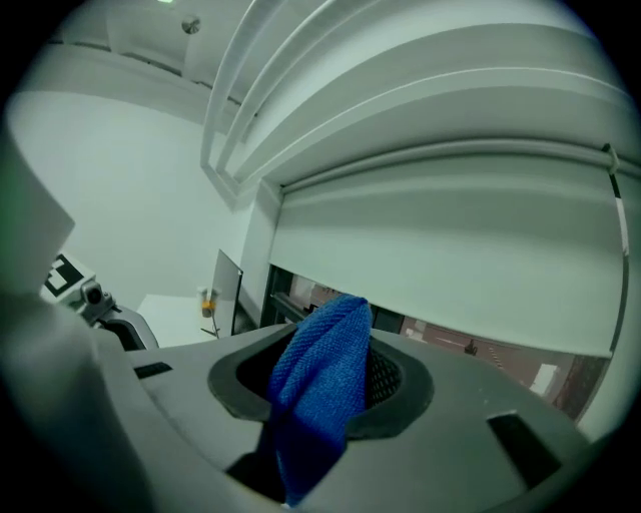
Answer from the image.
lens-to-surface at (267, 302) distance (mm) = 1183
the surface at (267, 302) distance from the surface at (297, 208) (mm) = 784
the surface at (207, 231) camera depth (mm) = 1458
